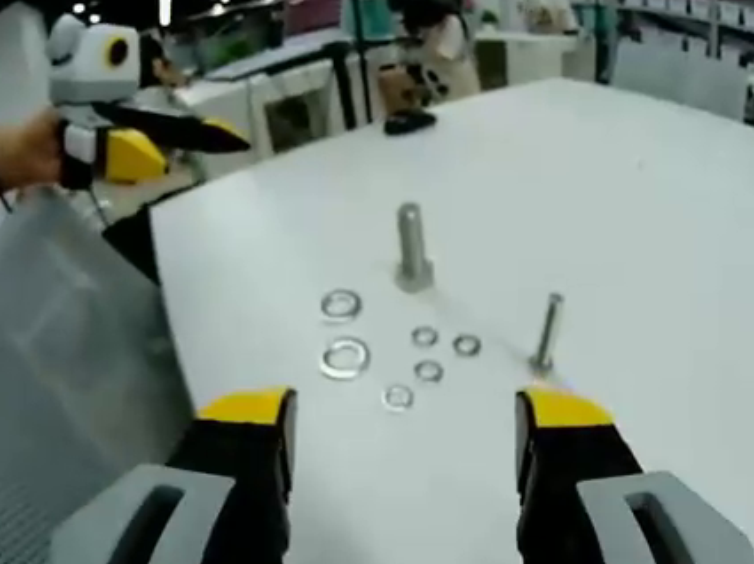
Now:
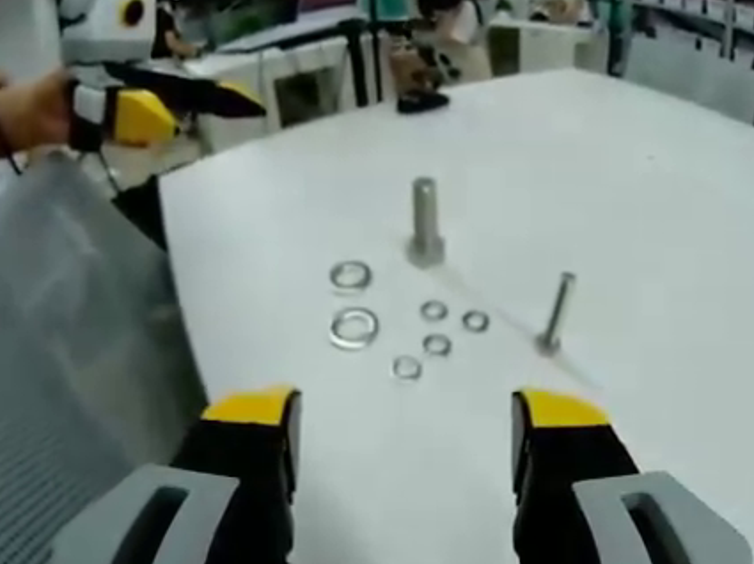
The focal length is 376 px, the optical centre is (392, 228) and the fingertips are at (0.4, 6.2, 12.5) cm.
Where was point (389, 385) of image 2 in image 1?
[381, 414]
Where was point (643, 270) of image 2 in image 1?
[635, 282]
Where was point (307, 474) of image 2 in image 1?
[304, 487]
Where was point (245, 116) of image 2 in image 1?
[231, 151]
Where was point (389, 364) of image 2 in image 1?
[381, 393]
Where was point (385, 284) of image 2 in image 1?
[375, 312]
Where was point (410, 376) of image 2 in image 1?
[402, 404]
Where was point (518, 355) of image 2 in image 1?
[511, 377]
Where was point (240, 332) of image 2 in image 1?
[233, 364]
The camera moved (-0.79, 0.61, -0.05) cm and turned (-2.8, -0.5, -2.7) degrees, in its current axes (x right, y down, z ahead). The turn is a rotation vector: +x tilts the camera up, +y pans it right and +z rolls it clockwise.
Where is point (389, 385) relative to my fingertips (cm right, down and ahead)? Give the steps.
Same point in image 1: (381, 414)
Lens distortion: too large to triangulate
Depth by eye ≈ 20.7 cm
Right of the camera ≈ -0.2 cm
Down from the camera ≈ 9.2 cm
From the fingertips = (right, down, depth) - fingertips = (-0.2, 9.2, 20.7) - (0.4, 6.2, 12.5) = (-0.6, 3.0, 8.2) cm
Between the fingers? no
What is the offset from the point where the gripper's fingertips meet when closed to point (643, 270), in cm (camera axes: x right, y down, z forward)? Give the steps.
Same point in image 1: (635, 282)
Lens distortion: too large to triangulate
Depth by eye ≈ 26.3 cm
Right of the camera ≈ 20.9 cm
Down from the camera ≈ 3.5 cm
From the fingertips = (right, down, depth) - fingertips = (20.9, 3.5, 26.3) - (0.4, 6.2, 12.5) = (20.5, -2.7, 13.8) cm
Between the fingers? no
